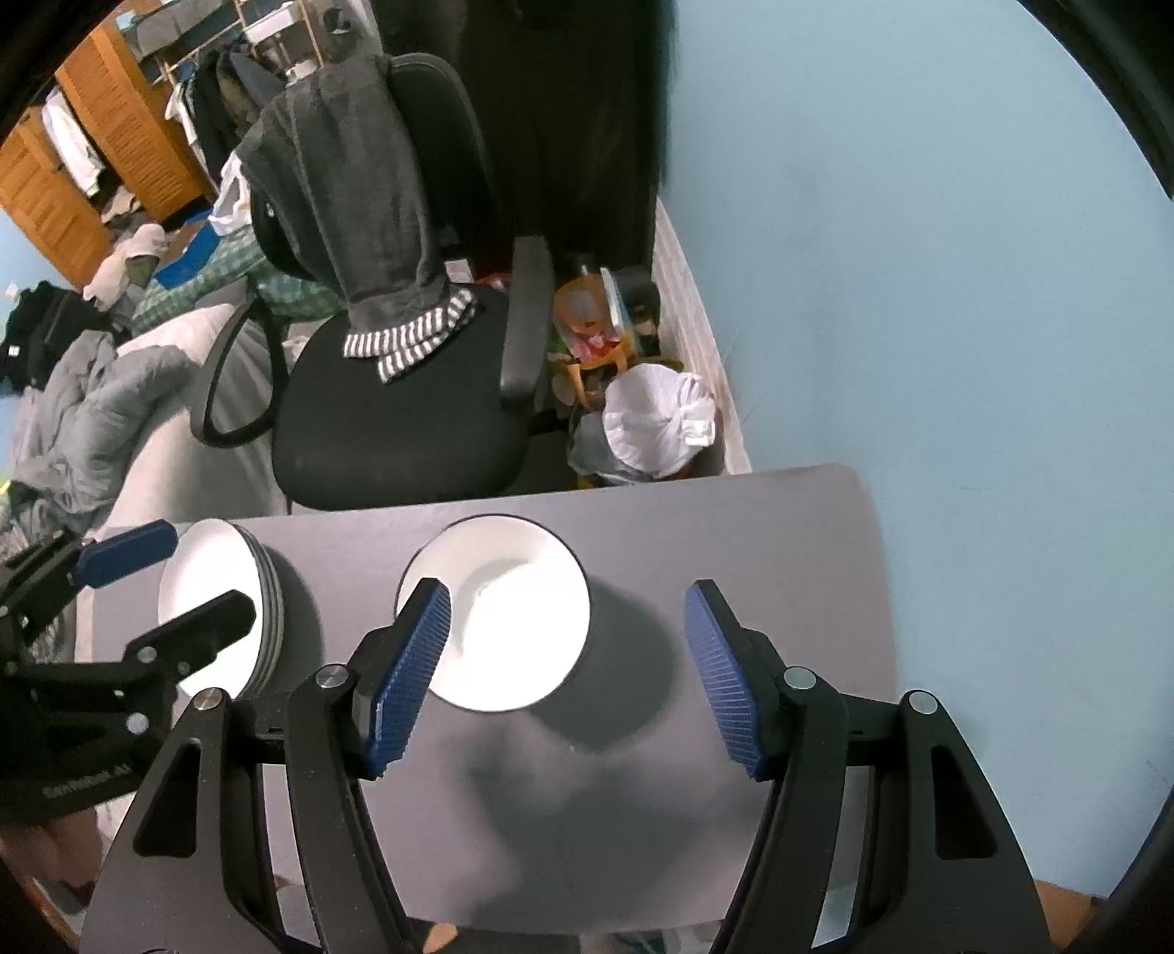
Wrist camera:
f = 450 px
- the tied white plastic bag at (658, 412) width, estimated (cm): 19.2
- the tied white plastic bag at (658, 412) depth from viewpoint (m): 0.727
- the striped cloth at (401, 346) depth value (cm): 67.6
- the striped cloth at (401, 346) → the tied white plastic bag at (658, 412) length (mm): 433
